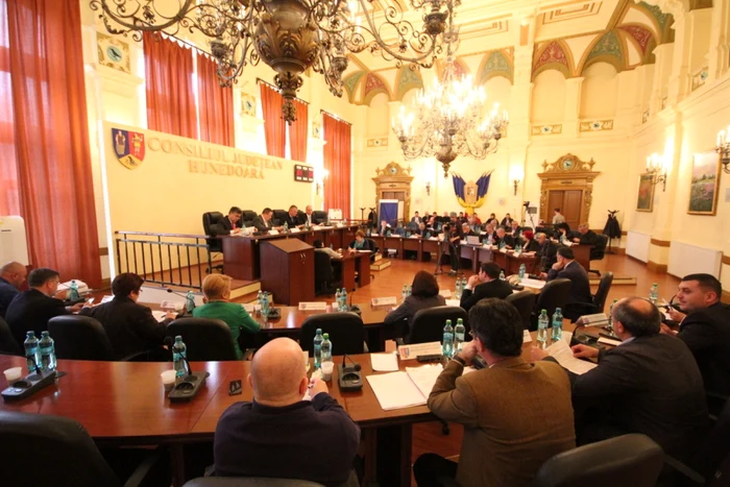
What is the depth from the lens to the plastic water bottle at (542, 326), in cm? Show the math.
Opposite edges: (544, 309), (541, 349)
Real size parallel to the image plane ≈ 29.6 cm
Size in pixels = √((544 - 541)² + (349 - 309)²) = 40 px
Focal length ≈ 340 px
Distance from the camera = focal length · real size / size in pixels = 340 · 29.6 / 40 = 251.6 cm
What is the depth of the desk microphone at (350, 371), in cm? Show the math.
Opposite edges: (346, 355), (346, 392)
Real size parallel to the image plane ≈ 19.8 cm
Size in pixels = 392 - 355 = 37 px
Distance from the camera = focal length · real size / size in pixels = 340 · 19.8 / 37 = 181.9 cm
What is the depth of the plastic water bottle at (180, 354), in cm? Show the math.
Opposite edges: (177, 335), (183, 379)
Real size parallel to the image plane ≈ 24.6 cm
Size in pixels = √((183 - 177)² + (379 - 335)²) = 44 px
Distance from the camera = focal length · real size / size in pixels = 340 · 24.6 / 44 = 190.1 cm
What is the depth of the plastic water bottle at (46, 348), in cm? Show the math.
Opposite edges: (44, 330), (50, 370)
Real size parallel to the image plane ≈ 22.8 cm
Size in pixels = √((50 - 44)² + (370 - 330)²) = 40 px
Distance from the camera = focal length · real size / size in pixels = 340 · 22.8 / 40 = 193.8 cm
